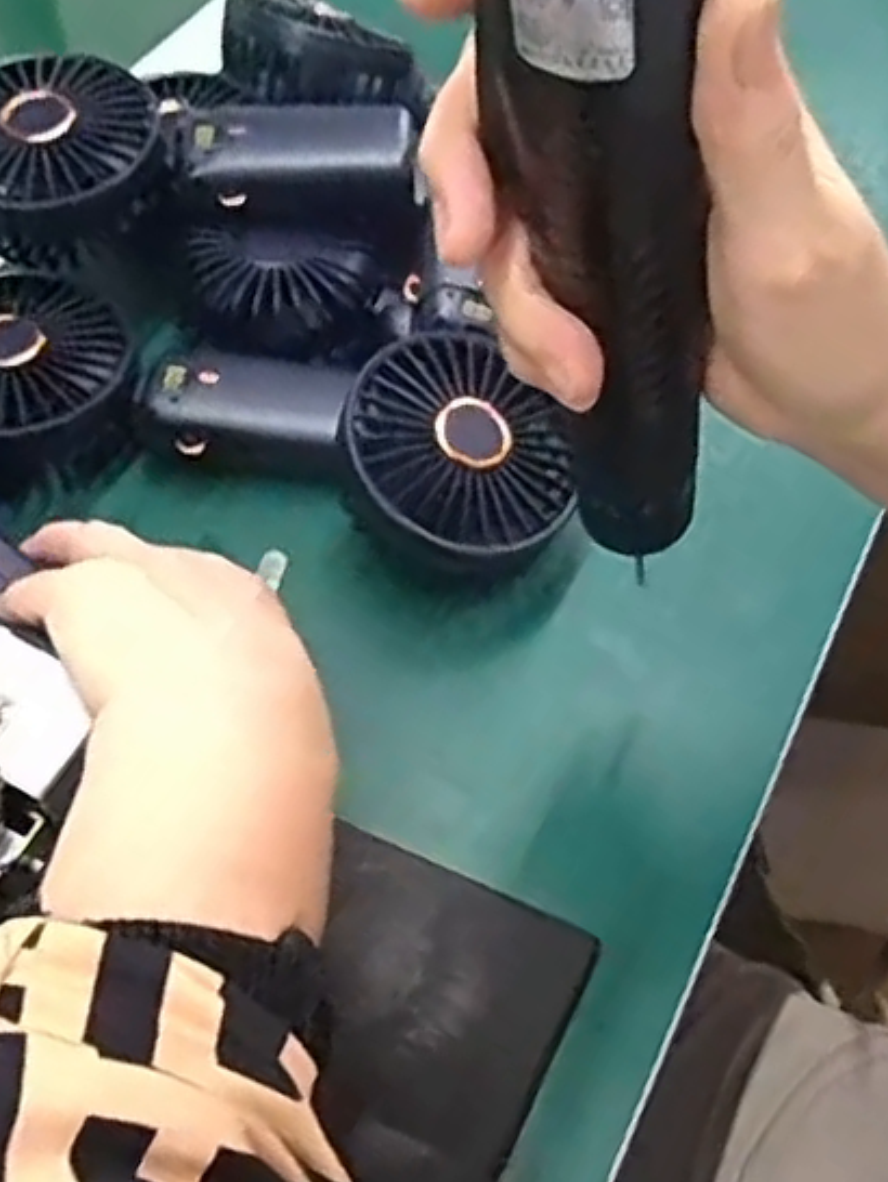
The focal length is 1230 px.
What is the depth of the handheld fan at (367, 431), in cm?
46.2
